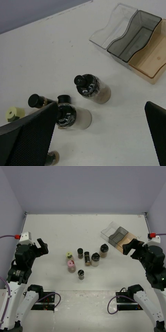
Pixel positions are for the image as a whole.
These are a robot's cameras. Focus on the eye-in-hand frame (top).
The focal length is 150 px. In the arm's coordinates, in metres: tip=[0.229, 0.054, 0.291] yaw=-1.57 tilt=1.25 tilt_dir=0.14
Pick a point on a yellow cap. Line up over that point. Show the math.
Yellow cap: pixel (14, 113)
Spot straight below the gripper: (142, 123)
Error right in the image: about -0.349 m
Error up in the image: about 0.029 m
Image right, in the arm's axes = (cos(yaw), sin(yaw)) = (cos(-1.57), sin(-1.57)) = (0.001, -1.000)
Image up, in the arm's axes = (-sin(yaw), cos(yaw)) = (1.000, 0.001)
Move = error right * image right + error up * image up = -0.349 * (0.001, -1.000) + 0.029 * (1.000, 0.001) = (0.029, 0.349) m
Target = tip + move = (0.229, 0.054) + (0.029, 0.349) = (0.258, 0.403) m
Length of the move = sqrt(0.029^2 + 0.349^2) = 0.350 m
Lined up before the move (within 0.02 m)? 0.350 >= 0.02, so no
